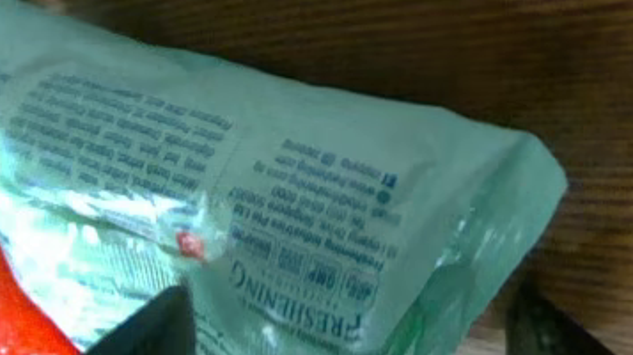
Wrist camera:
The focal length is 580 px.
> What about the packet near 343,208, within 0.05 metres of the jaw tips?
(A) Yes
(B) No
(A)
